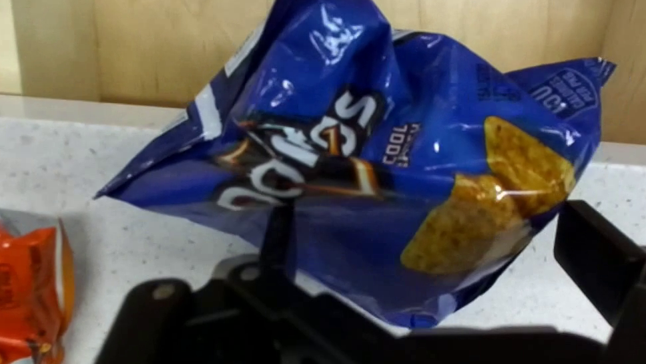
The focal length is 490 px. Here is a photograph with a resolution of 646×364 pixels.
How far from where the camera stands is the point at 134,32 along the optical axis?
325 mm

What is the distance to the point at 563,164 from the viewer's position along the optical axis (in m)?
0.132

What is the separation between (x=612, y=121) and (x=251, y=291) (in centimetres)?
29.2

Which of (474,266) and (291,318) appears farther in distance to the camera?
(474,266)

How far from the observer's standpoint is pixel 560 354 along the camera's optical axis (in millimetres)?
88

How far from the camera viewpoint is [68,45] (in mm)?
290

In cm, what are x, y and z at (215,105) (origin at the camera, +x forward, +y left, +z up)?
(14.1, 3.1, 2.2)

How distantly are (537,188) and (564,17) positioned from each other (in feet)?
0.793

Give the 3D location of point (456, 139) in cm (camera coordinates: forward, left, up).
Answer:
(12.9, -3.6, 1.1)

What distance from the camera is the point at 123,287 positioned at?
0.217m

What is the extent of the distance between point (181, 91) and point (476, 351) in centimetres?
29.5

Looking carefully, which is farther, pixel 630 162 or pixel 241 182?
pixel 630 162

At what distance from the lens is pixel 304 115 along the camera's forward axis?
5.10 inches

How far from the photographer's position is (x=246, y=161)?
13.3 centimetres

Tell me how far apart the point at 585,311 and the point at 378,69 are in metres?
0.164

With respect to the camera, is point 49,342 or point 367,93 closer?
point 367,93

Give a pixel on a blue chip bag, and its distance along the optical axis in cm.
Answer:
(370, 153), 13.2 cm

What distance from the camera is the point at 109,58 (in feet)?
1.087
